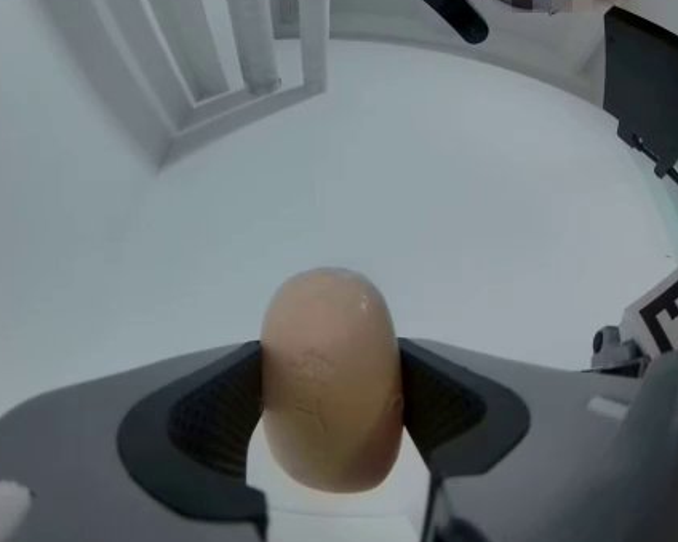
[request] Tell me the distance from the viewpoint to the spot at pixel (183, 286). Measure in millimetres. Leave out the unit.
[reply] 571
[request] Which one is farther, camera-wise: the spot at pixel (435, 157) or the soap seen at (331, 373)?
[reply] spot at pixel (435, 157)
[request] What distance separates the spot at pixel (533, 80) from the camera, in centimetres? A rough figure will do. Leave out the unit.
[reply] 94
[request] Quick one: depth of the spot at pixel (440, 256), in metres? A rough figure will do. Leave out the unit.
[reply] 0.61
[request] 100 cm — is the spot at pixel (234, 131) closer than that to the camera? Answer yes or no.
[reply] Yes
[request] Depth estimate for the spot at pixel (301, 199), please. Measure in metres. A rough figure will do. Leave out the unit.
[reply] 0.66
